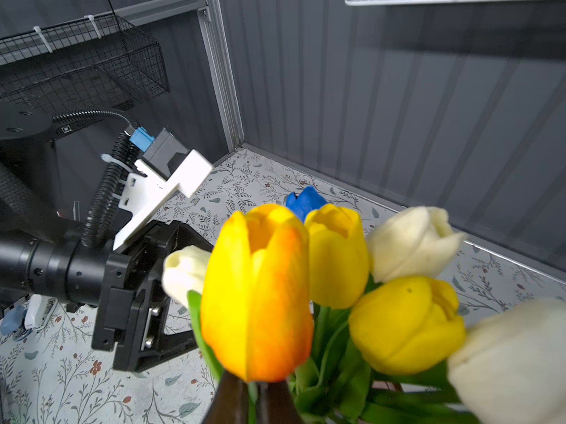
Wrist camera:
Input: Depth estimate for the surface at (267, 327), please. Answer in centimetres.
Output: 6.0 centimetres.
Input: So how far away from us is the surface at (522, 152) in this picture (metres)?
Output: 0.383 metres.
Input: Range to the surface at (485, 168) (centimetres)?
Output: 42.1 centimetres.
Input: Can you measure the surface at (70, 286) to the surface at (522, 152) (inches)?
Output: 21.7 inches.
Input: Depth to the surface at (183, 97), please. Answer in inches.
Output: 24.4 inches.
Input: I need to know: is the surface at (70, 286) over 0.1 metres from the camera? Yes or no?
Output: Yes.
